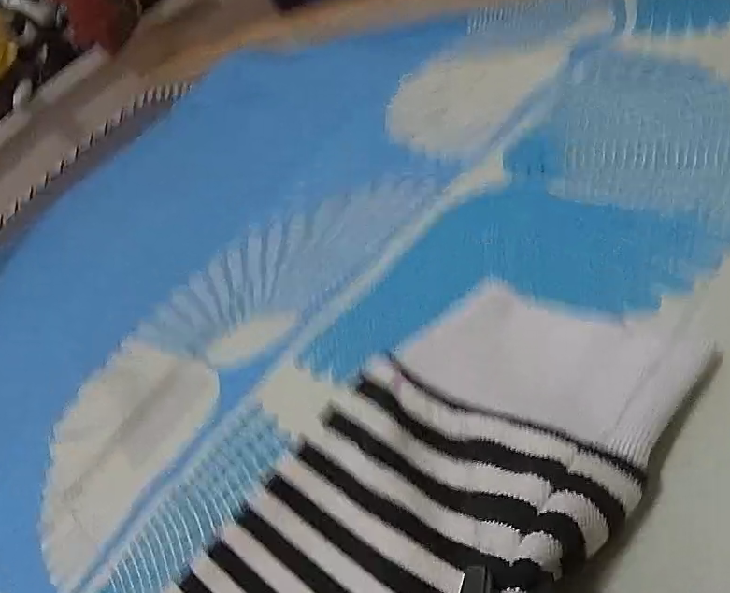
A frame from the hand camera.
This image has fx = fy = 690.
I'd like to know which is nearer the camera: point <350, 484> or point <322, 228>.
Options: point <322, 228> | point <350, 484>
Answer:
point <350, 484>
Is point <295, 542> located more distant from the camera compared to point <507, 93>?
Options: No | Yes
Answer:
No
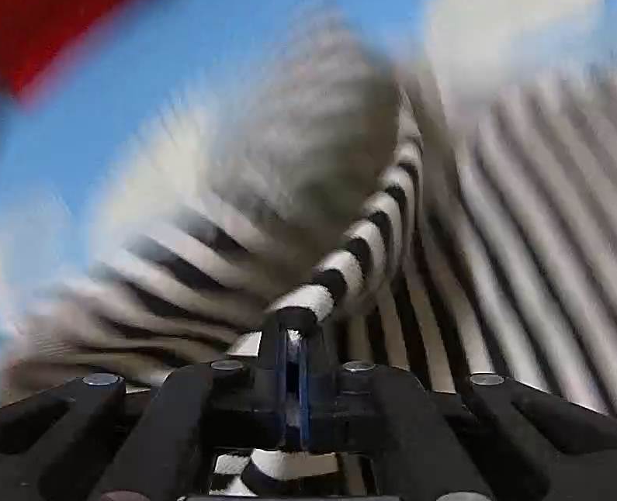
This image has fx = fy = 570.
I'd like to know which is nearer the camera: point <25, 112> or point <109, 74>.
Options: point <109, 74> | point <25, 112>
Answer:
point <109, 74>
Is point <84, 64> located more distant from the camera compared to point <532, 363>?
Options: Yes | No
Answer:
Yes
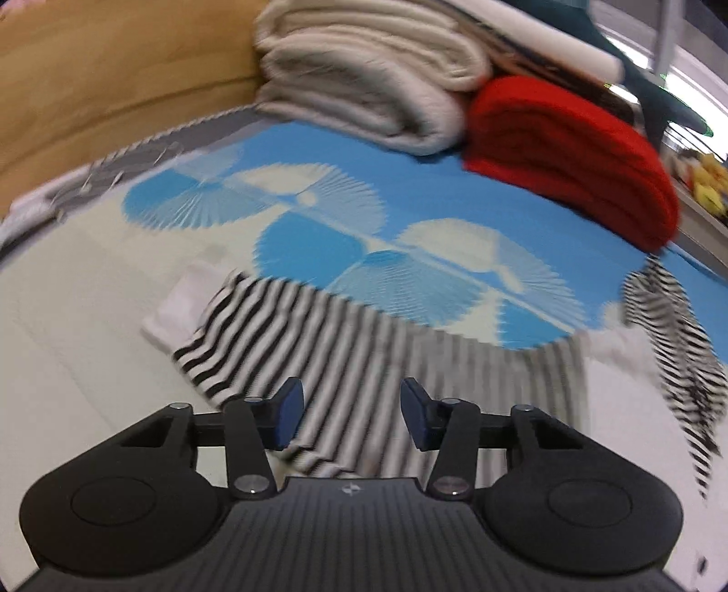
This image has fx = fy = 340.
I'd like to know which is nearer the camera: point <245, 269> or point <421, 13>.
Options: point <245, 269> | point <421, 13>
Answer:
point <245, 269>
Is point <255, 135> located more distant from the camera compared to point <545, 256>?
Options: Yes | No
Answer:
Yes
